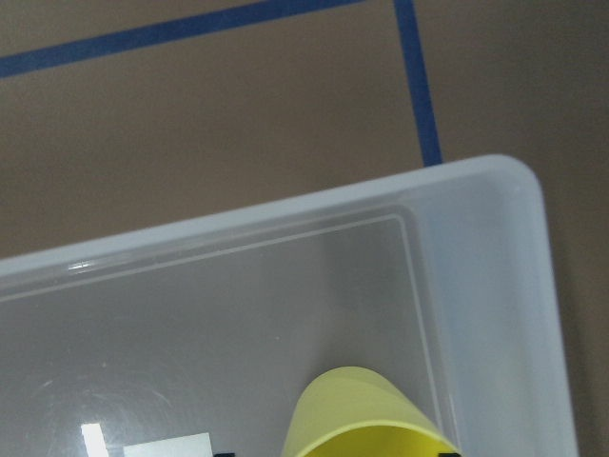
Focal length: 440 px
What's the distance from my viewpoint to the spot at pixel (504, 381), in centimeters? about 18.1 cm
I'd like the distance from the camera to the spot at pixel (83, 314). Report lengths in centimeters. about 22.4 cm
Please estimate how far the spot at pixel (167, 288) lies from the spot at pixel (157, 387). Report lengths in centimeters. about 5.2 cm
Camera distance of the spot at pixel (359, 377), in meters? about 0.210 m
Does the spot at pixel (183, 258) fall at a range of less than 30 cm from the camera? yes
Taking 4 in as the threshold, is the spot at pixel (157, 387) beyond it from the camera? yes
